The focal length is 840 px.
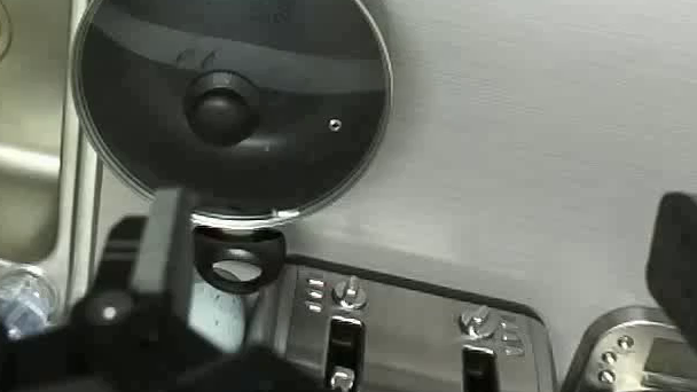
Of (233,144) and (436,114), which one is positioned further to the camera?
(436,114)

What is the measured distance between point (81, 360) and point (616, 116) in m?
0.699

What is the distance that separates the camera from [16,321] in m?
0.868

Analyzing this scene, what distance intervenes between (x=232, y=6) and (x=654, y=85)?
368 mm

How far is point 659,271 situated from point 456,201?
0.644 meters

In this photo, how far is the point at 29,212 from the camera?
3.164 ft

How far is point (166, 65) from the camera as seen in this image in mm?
627

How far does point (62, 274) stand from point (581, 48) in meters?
0.575

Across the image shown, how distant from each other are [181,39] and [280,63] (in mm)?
77

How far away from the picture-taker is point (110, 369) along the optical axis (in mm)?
107

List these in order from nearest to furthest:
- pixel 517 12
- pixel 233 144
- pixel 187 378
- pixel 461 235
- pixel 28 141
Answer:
pixel 187 378 → pixel 233 144 → pixel 517 12 → pixel 461 235 → pixel 28 141

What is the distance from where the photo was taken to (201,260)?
73.7 cm

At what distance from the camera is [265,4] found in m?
0.591

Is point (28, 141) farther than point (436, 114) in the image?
Yes

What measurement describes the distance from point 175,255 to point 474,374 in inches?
28.94

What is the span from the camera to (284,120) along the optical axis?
0.637 metres

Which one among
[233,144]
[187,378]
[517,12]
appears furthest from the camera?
[517,12]

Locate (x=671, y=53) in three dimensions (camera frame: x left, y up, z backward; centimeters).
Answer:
(-26.3, 11.9, -71.6)

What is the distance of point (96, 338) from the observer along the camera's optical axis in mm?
111

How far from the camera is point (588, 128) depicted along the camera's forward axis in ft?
2.491

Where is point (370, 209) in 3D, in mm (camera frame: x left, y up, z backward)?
(-20, -12, -822)

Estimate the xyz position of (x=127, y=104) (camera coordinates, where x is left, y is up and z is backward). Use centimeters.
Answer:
(17.5, 7.2, -65.0)

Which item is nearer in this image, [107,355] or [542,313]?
[107,355]
